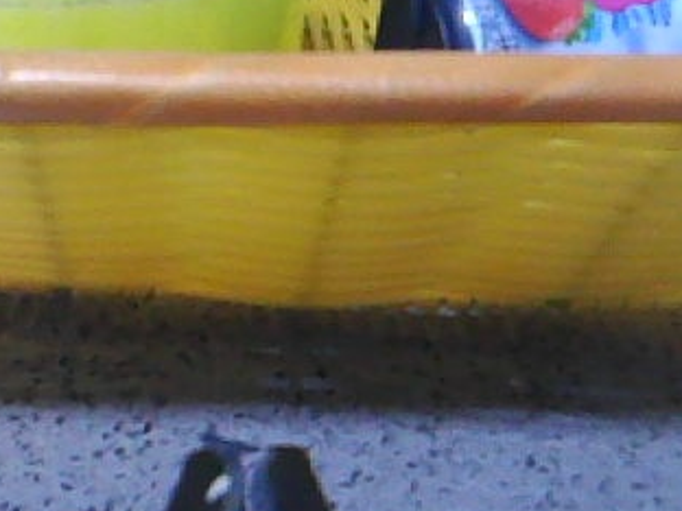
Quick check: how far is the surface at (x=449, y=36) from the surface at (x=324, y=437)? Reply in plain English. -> From the surface at (x=449, y=36) to the surface at (x=324, y=437) it is 7.8 cm.
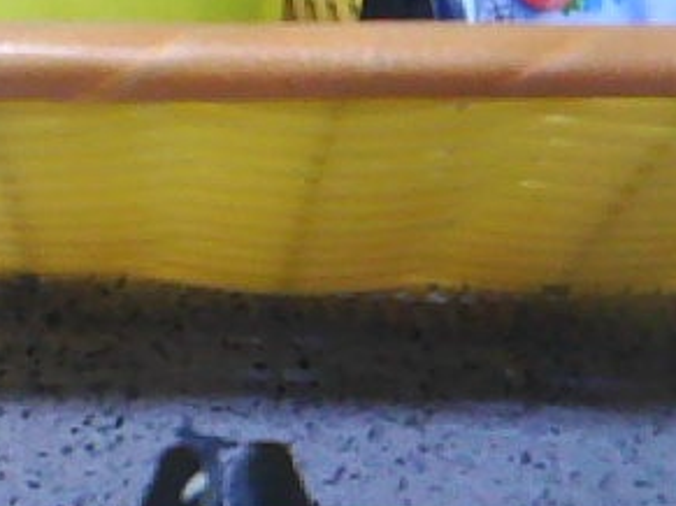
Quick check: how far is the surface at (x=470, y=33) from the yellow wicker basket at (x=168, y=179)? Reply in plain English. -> From the surface at (x=470, y=33) to the yellow wicker basket at (x=168, y=179) it is 4.8 cm.
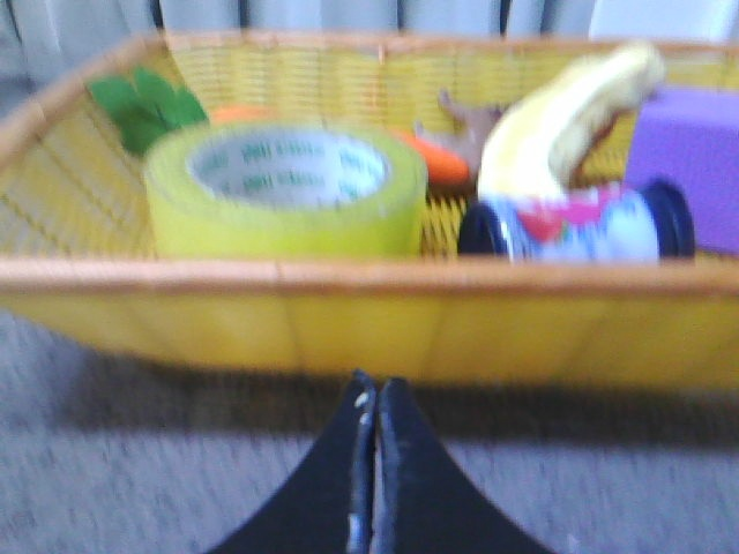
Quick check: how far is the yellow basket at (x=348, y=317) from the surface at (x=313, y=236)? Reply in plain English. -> From the yellow basket at (x=348, y=317) to the surface at (x=313, y=236) it is 3.6 cm.
